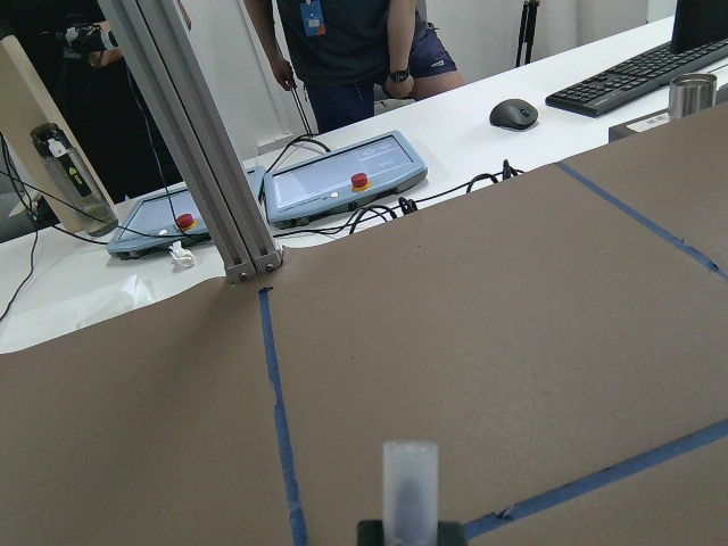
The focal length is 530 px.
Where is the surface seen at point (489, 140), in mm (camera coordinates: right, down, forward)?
(244, -256, 1031)

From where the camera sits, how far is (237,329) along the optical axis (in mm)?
562

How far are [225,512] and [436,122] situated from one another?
0.979 meters

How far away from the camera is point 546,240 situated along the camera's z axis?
0.553 meters

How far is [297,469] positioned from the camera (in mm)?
399

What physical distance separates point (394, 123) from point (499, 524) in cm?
104.1

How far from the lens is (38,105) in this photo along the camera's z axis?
1027 millimetres

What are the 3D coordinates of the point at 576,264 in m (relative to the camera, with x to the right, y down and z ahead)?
(0.205, -0.007, 0.511)

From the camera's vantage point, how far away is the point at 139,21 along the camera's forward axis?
468mm

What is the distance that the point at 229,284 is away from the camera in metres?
0.633

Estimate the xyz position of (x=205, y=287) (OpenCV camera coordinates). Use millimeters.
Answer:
(-195, 19, 643)

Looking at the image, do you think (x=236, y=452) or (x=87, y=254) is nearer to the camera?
(x=236, y=452)

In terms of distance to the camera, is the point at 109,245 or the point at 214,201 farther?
the point at 109,245

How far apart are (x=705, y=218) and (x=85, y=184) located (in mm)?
1071

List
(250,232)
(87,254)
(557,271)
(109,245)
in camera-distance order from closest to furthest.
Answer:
(557,271) < (250,232) < (109,245) < (87,254)

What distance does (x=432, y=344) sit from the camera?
1.549 ft

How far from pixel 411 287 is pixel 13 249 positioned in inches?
41.91

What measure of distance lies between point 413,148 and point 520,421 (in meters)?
0.707

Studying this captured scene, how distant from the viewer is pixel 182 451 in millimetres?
443

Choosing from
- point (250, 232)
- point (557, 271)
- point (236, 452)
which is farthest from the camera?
point (250, 232)

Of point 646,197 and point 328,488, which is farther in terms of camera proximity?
point 646,197

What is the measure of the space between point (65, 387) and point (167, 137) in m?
0.285

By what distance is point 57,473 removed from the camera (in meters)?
0.458
